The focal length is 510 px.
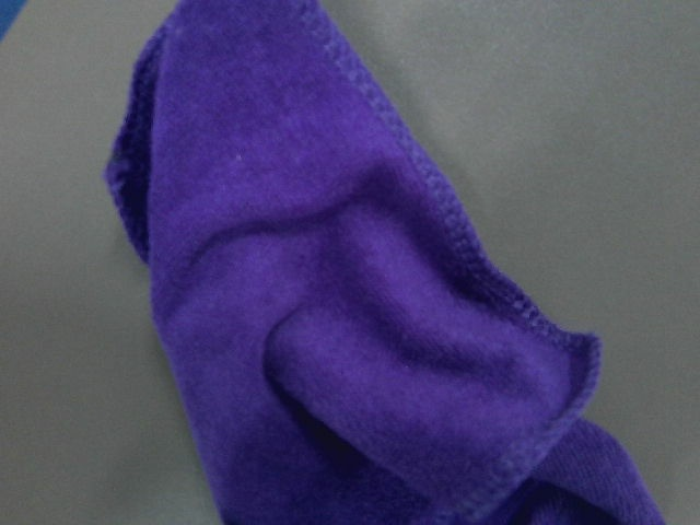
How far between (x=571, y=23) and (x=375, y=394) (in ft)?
0.38

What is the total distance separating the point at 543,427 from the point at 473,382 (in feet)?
0.07

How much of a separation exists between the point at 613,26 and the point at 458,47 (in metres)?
0.04

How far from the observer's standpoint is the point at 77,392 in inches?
5.97

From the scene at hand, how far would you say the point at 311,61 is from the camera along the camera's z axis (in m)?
0.13

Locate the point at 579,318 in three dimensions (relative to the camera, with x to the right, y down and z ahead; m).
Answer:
(0.067, 0.017, 0.149)

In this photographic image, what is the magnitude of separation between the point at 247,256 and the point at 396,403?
0.05 metres

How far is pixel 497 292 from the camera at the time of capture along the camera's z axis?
0.453ft

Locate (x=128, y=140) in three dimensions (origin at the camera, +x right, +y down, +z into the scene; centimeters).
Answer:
(-6.0, -3.3, 13.7)

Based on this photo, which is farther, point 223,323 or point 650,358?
point 650,358

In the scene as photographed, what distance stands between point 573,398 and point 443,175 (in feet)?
0.22

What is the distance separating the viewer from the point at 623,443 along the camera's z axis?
15.2cm

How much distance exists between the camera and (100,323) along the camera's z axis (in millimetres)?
150

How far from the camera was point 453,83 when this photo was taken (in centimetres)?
14.4

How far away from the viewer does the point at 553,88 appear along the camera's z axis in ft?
0.47

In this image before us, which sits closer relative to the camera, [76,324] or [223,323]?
[223,323]

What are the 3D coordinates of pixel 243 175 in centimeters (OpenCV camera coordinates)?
(-2.7, -2.2, 12.8)

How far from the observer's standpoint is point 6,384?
15.2cm

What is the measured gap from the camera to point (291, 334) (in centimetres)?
12.9
